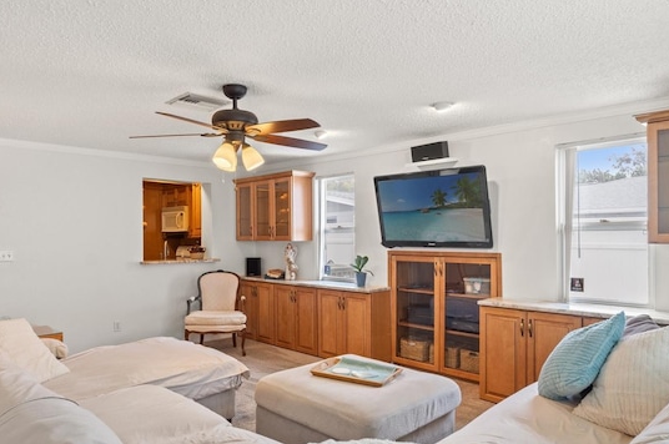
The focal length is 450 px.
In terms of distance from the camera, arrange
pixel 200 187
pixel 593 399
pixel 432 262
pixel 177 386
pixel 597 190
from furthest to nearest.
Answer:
pixel 200 187
pixel 432 262
pixel 597 190
pixel 177 386
pixel 593 399

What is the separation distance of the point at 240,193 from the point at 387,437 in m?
4.57

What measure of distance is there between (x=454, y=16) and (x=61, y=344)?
132 inches

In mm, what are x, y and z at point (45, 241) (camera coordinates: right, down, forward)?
(-3023, 203, 4551)

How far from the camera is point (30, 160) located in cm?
446

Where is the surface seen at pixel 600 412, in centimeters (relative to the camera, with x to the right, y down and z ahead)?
(118, 85, 201)

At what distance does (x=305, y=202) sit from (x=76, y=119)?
2762mm

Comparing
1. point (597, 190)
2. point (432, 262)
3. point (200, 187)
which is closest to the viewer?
point (597, 190)

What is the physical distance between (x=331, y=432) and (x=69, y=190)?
4.01 meters

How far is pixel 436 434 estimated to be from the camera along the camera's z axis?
102 inches

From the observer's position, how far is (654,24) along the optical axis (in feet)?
7.09

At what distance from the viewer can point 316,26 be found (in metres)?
2.08

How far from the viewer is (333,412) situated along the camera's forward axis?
2.33m

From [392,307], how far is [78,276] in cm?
344

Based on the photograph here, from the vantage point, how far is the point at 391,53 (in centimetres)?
240

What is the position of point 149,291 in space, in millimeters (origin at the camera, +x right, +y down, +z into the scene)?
(-2268, 847, 5356)

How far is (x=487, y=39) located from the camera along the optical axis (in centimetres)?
226

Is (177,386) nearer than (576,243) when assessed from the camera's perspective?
Yes

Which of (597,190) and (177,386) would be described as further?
(597,190)

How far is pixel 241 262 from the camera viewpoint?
20.9 ft

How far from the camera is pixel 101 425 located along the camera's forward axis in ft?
3.74

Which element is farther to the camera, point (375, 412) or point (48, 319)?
point (48, 319)

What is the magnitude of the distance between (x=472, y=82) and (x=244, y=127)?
1481mm
